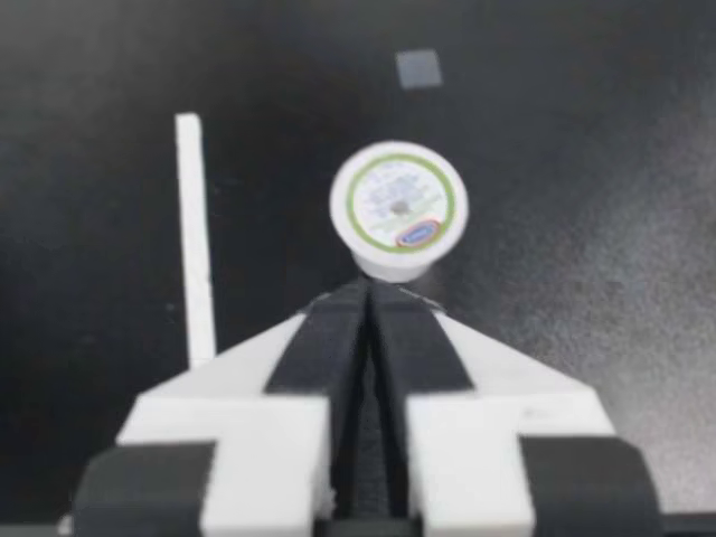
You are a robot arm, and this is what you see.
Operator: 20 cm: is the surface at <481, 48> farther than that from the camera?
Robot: yes
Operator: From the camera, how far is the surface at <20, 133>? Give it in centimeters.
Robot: about 28.6 cm
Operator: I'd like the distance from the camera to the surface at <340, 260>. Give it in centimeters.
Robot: about 27.4 cm
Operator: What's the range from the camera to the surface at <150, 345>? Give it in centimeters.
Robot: about 26.3 cm
